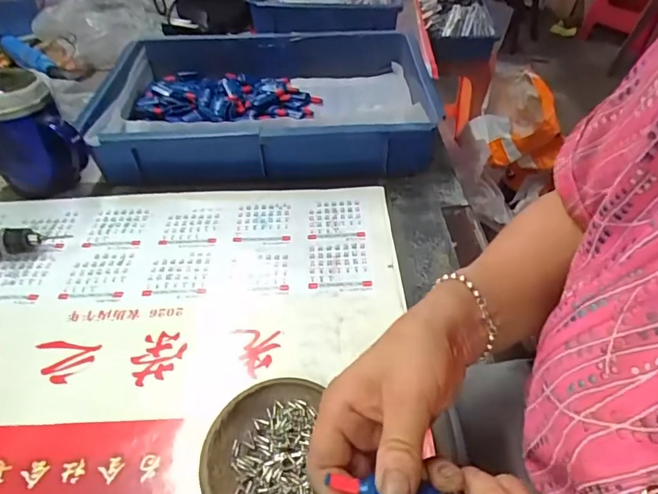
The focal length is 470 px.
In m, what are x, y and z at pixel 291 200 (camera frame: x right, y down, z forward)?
(-0.045, -0.055, 0.557)

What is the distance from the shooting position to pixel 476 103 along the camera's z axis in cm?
151.9

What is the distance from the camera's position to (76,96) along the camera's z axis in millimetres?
641

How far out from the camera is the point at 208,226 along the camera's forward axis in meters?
0.53

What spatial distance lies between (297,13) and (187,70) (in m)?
0.25

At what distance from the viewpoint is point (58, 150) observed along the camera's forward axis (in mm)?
561

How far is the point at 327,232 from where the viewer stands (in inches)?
20.42

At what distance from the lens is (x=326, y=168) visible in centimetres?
60.1

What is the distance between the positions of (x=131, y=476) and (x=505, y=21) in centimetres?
230.1

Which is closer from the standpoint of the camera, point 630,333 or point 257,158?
point 630,333

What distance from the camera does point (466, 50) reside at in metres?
1.24

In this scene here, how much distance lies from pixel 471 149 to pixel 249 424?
108.6cm

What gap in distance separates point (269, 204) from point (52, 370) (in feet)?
0.90

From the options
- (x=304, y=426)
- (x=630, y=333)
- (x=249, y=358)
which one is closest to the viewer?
(x=630, y=333)

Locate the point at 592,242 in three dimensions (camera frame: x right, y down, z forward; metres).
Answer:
(0.160, -0.002, 0.286)

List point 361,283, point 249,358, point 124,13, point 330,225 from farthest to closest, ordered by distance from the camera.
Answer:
point 124,13, point 330,225, point 361,283, point 249,358

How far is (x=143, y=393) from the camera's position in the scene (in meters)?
0.39

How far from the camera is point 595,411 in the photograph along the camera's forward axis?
0.770 feet

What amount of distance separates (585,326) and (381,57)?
58.7 centimetres

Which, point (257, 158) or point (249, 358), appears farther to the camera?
point (257, 158)

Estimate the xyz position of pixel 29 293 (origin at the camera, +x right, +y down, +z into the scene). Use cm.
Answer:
(-29.3, 4.6, 45.9)

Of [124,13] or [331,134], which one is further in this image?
[124,13]

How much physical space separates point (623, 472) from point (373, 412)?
12.1 centimetres
